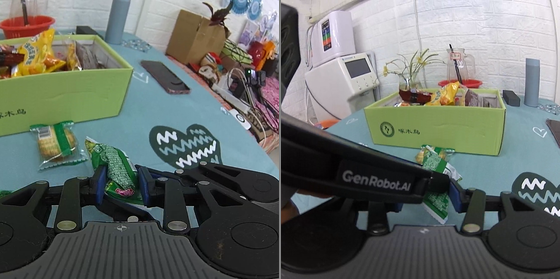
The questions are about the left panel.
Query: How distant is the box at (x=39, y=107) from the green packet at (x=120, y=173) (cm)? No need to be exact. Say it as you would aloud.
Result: sixteen centimetres
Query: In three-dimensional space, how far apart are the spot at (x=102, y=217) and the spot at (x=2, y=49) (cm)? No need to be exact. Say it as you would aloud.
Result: twenty-seven centimetres
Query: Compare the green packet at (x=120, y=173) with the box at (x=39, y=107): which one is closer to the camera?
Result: the green packet
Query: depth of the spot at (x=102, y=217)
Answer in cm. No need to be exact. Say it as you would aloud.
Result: nineteen centimetres
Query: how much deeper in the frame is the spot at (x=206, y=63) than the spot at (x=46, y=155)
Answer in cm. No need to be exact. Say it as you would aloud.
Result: sixty-three centimetres
